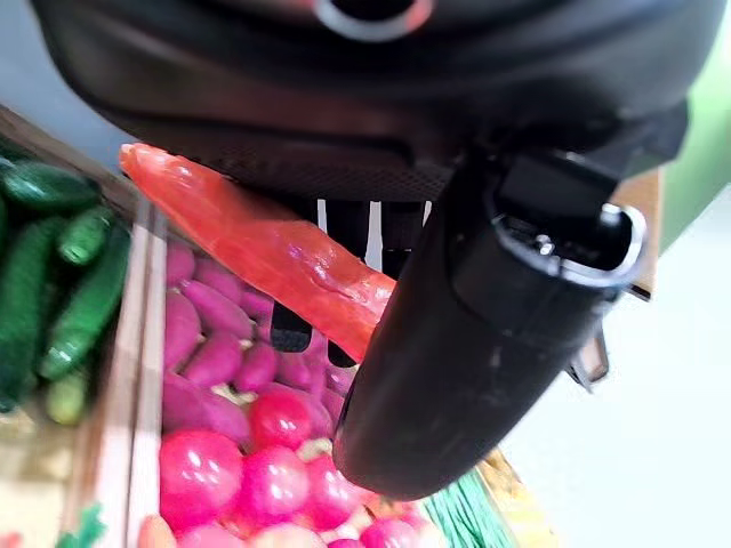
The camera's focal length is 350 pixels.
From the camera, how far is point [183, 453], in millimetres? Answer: Maybe 249 millimetres.
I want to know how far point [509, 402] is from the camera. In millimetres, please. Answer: Depth: 66 millimetres.
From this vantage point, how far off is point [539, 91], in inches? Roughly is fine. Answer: Roughly 2 inches.
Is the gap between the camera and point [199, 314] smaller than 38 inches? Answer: yes
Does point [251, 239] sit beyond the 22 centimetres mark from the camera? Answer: no
